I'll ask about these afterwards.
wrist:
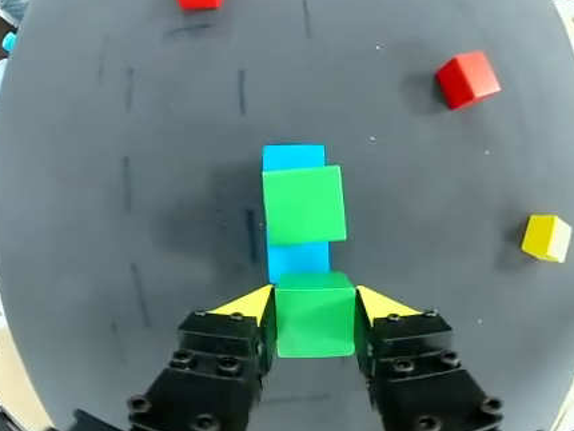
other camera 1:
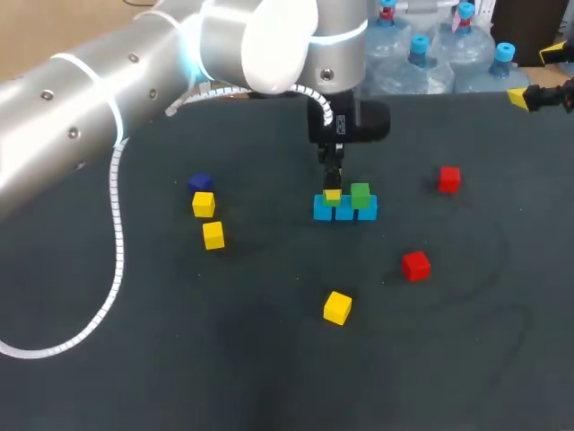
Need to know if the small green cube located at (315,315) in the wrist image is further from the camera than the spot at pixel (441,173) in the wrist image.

No.

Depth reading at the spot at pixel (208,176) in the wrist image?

About 0.165 m.

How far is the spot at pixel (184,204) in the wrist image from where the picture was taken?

About 0.166 m.

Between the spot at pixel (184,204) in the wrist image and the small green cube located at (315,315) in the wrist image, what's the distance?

About 0.106 m.

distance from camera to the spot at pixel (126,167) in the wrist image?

About 0.165 m.

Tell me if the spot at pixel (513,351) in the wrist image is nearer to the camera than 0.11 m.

No.

